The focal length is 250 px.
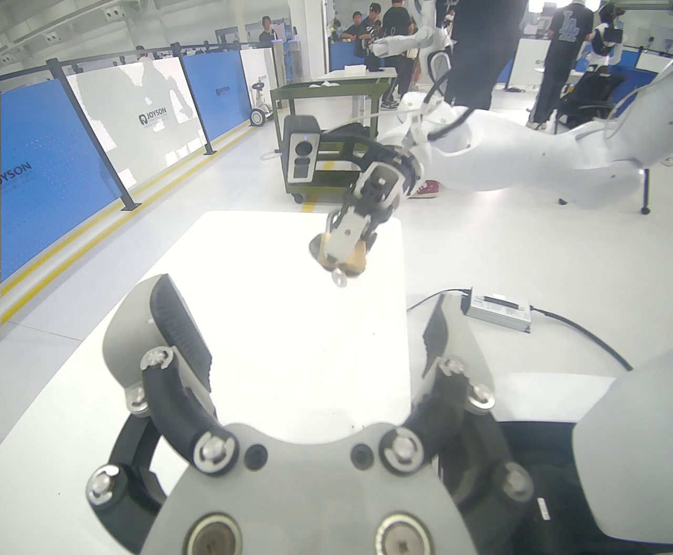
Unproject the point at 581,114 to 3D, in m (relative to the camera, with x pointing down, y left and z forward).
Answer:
(-1.729, -2.752, 2.339)

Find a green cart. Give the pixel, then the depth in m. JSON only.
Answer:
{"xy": [336, 90], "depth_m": 1.454}

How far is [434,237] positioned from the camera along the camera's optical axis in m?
1.650

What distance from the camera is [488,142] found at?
1.026 ft

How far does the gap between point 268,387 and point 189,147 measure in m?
3.382

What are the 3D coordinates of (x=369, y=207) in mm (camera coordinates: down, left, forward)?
(-66, -47, 229)

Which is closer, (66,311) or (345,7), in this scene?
(66,311)

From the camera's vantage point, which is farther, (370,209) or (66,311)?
(66,311)

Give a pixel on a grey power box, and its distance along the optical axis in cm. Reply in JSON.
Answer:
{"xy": [497, 312], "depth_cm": 106.1}

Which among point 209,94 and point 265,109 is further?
point 265,109

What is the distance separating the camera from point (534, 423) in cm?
52.0

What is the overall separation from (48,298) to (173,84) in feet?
8.007

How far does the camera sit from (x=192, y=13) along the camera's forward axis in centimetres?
352.6

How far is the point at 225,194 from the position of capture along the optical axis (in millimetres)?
2358

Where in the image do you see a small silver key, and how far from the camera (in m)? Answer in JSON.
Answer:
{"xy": [341, 278], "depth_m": 0.235}

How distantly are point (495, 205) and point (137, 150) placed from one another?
313.9 centimetres

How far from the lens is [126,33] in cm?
304.8

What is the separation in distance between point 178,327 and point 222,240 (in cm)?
60.9

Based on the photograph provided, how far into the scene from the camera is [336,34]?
4514mm

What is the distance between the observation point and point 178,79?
2.576 m

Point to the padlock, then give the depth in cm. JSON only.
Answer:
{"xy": [357, 257], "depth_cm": 23.5}
